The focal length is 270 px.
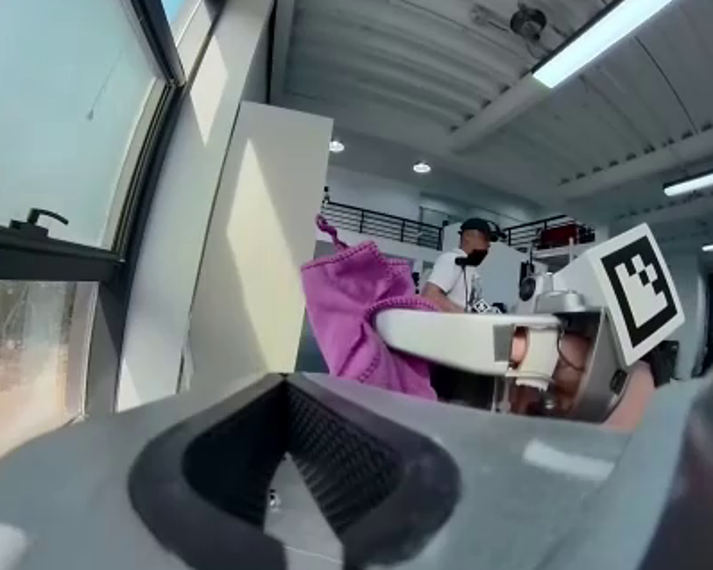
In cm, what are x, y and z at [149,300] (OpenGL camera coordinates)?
(-73.3, -8.1, -80.1)

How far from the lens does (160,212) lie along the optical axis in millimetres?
808

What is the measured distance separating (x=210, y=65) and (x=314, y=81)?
145.8cm

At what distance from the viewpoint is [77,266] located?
0.507 metres

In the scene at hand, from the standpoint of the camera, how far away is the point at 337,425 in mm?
87

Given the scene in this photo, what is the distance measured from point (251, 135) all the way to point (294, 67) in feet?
4.998

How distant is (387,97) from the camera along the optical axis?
2221mm

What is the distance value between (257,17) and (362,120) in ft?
5.411

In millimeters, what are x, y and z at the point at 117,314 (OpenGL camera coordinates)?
(-830, -141, -733)

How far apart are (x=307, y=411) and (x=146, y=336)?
1.019 metres

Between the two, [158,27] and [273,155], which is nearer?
[158,27]

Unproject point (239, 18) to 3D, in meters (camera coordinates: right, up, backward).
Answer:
(-0.518, 1.352, -0.889)

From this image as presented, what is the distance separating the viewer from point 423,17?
4.338 feet

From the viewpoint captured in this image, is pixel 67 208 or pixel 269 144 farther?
pixel 269 144

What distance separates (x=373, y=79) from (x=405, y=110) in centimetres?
53.4

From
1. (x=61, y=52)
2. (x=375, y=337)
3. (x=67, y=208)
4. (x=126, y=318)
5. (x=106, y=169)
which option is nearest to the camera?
(x=375, y=337)

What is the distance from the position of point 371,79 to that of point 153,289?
2.337 metres

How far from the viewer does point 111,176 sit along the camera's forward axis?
61.5 centimetres

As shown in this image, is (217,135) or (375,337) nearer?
(375,337)

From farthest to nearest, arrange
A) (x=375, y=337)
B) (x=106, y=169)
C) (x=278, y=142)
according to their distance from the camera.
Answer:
(x=278, y=142) > (x=106, y=169) > (x=375, y=337)

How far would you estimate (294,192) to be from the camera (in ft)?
3.219

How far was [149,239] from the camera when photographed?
797mm

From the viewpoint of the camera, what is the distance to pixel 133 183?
0.703 m
